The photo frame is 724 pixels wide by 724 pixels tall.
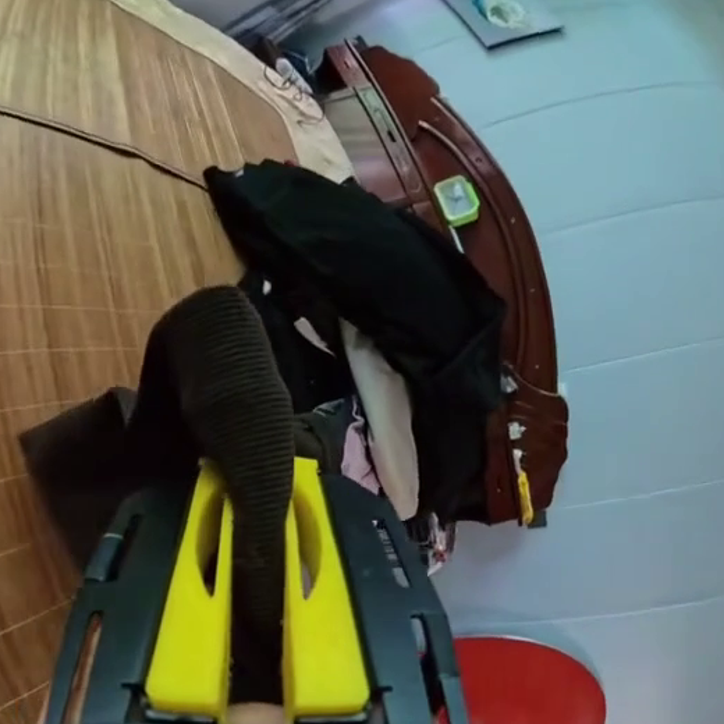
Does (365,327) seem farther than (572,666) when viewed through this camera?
No

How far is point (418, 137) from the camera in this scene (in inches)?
64.54

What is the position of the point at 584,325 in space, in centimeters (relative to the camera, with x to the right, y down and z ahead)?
(88.2, -18.4, 149.6)

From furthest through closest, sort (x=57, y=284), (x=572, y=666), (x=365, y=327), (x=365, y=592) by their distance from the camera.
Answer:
(x=572, y=666)
(x=365, y=327)
(x=57, y=284)
(x=365, y=592)

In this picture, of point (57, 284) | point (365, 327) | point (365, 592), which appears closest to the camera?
point (365, 592)

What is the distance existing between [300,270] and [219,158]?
12.43 inches

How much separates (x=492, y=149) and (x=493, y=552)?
66.64 inches

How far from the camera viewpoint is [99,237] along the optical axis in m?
0.420

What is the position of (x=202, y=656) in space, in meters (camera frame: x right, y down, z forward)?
(-0.026, 0.051, 0.051)

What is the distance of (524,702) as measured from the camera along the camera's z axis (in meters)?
1.231

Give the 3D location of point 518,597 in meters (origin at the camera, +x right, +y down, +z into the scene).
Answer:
(0.741, 0.945, 1.466)

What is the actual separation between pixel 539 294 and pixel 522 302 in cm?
7.4

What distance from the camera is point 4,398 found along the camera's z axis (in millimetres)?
254

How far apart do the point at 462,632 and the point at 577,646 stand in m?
0.548

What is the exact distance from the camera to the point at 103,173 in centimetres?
45.9

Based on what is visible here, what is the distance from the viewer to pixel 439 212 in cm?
156.7

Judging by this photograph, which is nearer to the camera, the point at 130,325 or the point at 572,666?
the point at 130,325

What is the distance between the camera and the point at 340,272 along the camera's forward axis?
0.767 meters

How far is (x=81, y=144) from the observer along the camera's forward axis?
0.434 metres

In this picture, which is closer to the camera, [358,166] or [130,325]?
[130,325]

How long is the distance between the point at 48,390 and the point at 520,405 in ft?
4.796

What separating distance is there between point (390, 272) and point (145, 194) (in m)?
0.470

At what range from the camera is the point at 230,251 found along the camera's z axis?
2.257 ft
